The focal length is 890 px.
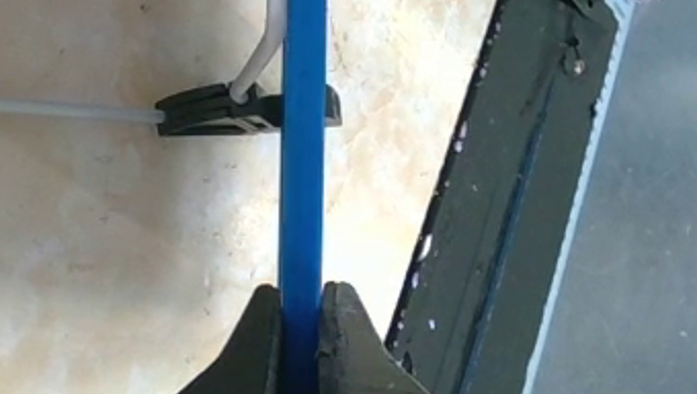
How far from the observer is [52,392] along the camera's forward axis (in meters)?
0.299

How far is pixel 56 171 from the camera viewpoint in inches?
11.73

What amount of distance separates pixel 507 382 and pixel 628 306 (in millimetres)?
154

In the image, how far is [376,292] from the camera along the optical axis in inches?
16.93

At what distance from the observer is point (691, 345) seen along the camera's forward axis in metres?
0.697

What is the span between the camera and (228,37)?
353 millimetres

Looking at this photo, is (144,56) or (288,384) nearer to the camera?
(288,384)

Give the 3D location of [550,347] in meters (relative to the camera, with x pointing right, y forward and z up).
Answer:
(0.120, 0.538, -0.090)

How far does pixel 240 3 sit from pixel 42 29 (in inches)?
3.58

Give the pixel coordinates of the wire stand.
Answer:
(35, 103)

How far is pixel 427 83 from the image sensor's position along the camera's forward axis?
1.480 ft

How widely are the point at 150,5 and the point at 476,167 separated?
0.220 m

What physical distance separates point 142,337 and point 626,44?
41.5 centimetres

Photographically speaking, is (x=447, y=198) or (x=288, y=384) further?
(x=447, y=198)

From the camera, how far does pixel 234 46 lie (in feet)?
1.165

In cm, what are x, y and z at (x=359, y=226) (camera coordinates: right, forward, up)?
(0.5, 41.6, -1.4)

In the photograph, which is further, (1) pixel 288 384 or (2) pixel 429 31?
(2) pixel 429 31

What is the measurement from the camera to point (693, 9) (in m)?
0.693
